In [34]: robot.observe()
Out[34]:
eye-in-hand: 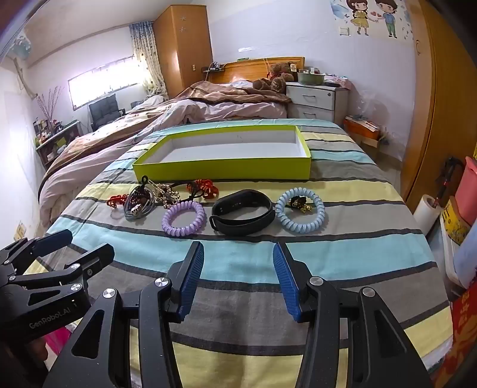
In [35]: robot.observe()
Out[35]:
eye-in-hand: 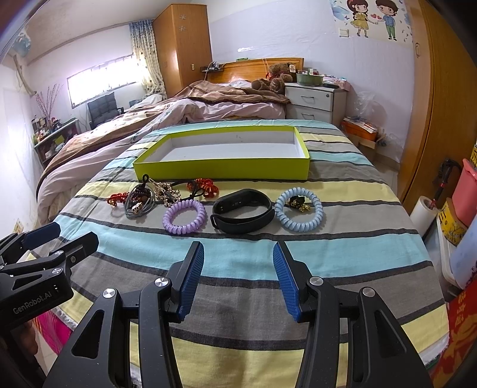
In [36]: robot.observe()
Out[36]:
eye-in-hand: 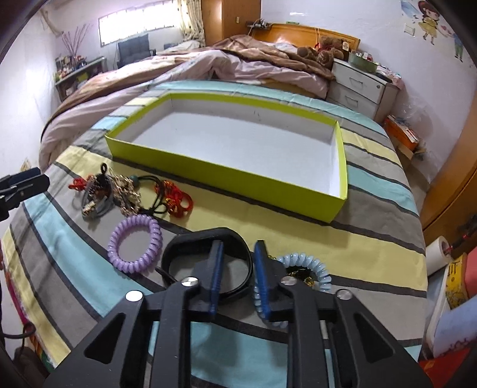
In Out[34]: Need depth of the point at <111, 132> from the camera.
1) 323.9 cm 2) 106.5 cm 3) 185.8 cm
2)
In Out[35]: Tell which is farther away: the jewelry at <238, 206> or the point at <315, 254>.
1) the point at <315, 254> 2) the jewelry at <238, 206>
2)
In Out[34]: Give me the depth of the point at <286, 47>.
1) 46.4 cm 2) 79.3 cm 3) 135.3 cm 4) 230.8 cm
3)
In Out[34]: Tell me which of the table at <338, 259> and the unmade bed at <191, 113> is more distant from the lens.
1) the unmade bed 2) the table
1)
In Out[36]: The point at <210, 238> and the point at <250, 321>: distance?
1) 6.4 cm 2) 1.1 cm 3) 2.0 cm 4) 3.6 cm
1)
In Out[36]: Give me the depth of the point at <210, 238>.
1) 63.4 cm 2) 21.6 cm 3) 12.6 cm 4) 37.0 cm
3)
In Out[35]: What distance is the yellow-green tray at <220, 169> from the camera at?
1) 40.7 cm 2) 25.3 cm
2)
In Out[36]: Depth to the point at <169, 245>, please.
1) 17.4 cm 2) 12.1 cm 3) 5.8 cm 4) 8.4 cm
2)
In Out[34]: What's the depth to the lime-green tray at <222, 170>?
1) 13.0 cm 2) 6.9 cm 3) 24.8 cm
3)
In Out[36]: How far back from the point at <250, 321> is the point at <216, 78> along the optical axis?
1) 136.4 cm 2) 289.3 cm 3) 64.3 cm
3)
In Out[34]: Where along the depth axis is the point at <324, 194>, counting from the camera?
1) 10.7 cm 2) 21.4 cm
2)
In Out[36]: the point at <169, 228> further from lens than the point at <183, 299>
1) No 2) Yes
2)
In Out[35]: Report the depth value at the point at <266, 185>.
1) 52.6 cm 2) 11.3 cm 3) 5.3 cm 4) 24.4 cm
4)
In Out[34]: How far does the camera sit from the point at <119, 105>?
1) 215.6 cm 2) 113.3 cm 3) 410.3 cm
1)
